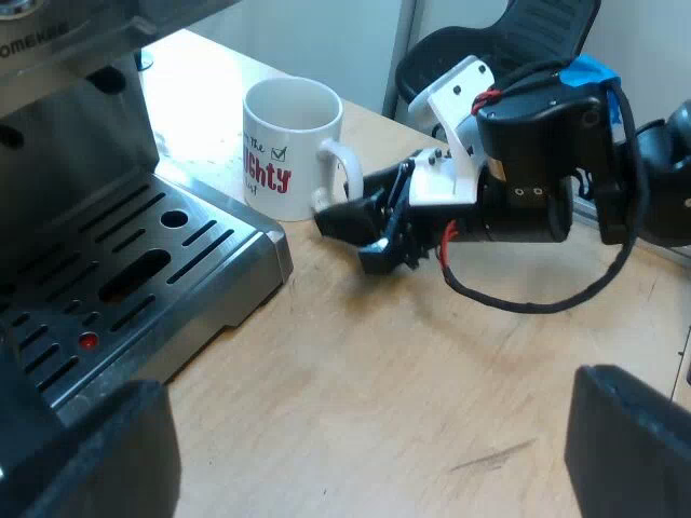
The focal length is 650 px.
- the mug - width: 8.7 centimeters
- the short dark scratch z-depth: 43.0 centimeters
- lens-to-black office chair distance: 131.0 centimeters
